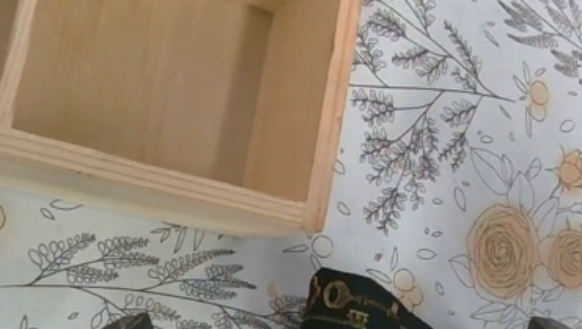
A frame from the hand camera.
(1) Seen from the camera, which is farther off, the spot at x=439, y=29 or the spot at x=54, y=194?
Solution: spot at x=439, y=29
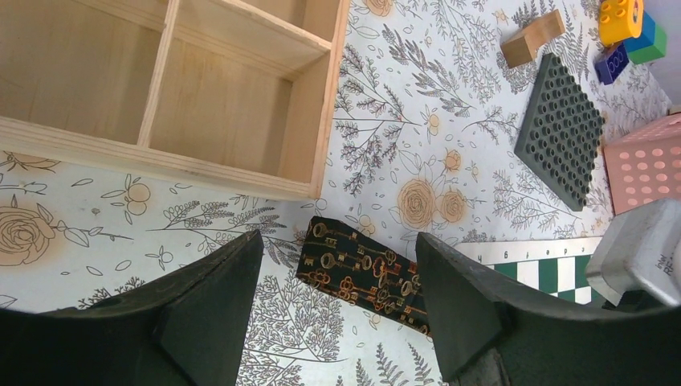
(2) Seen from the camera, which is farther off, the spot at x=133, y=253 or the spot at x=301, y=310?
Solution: spot at x=301, y=310
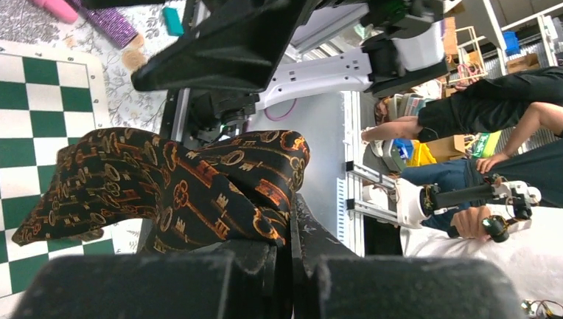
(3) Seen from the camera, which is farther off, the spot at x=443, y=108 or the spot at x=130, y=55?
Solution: spot at x=443, y=108
